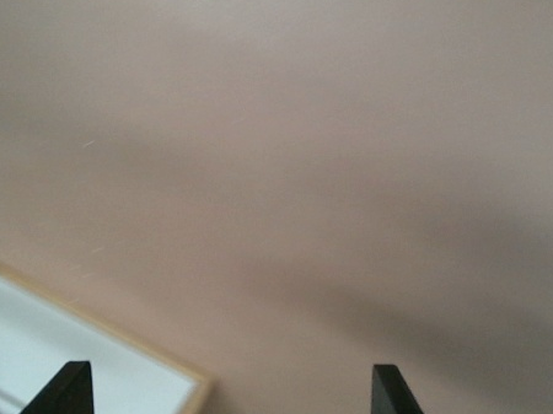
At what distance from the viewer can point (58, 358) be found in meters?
0.359

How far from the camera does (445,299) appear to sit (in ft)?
1.127

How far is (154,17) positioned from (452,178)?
0.238m

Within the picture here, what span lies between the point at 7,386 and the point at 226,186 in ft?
0.667

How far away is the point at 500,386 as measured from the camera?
0.352 meters

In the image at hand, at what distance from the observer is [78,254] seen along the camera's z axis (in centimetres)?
40.4

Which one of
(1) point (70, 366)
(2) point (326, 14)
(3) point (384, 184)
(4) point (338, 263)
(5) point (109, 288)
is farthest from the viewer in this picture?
(5) point (109, 288)

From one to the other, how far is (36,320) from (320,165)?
0.262 metres

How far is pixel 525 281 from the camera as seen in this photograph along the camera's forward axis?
12.92 inches

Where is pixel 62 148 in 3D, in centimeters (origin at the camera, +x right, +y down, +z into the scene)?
(-17.4, -4.8, 38.2)

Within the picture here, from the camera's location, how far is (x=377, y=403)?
14.1 cm

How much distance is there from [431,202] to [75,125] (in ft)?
0.910

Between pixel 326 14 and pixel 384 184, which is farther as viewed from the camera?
pixel 384 184

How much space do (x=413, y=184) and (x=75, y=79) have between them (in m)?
0.266

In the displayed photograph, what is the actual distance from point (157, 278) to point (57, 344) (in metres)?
0.092

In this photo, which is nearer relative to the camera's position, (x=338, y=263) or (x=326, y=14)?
(x=326, y=14)

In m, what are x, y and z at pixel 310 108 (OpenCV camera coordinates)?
(0.023, -0.068, 0.329)

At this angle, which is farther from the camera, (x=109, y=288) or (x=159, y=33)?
(x=109, y=288)

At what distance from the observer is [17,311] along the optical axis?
385mm

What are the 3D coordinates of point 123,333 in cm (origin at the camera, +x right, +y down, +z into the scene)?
(-13.3, 11.0, 41.3)

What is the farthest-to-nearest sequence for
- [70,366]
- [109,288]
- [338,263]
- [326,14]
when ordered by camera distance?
[109,288]
[338,263]
[326,14]
[70,366]

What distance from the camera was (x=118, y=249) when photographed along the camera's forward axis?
0.394 metres

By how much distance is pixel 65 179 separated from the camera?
0.389 m
